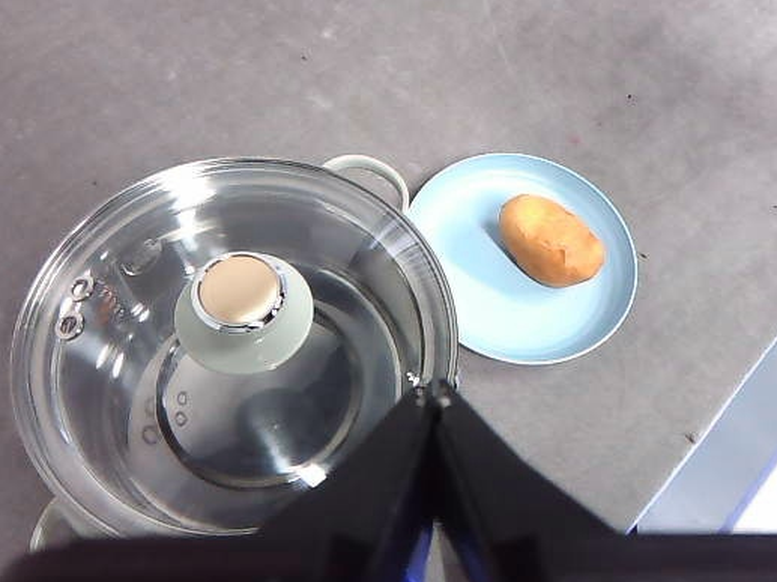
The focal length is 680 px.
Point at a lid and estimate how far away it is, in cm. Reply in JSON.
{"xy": [233, 339], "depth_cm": 34.4}
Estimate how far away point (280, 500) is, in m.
0.422
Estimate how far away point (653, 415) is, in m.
0.542
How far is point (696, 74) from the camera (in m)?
0.722
